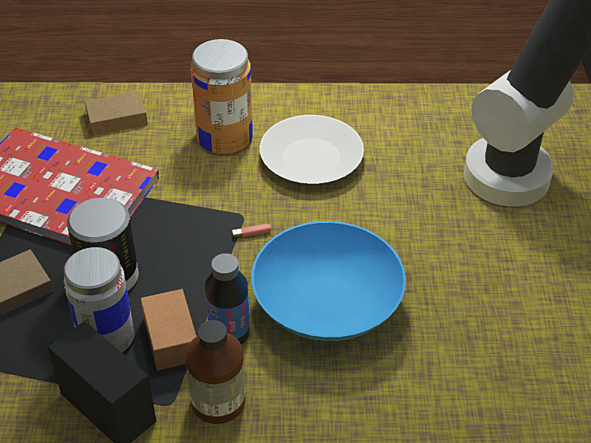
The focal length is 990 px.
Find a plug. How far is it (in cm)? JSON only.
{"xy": [252, 230], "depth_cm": 129.9}
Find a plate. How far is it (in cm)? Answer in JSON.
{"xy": [312, 148], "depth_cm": 142.4}
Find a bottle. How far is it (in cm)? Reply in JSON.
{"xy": [216, 373], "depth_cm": 103.9}
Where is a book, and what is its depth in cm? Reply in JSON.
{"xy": [62, 181], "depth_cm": 135.0}
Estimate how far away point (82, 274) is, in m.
1.08
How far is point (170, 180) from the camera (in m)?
1.38
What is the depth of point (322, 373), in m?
1.15
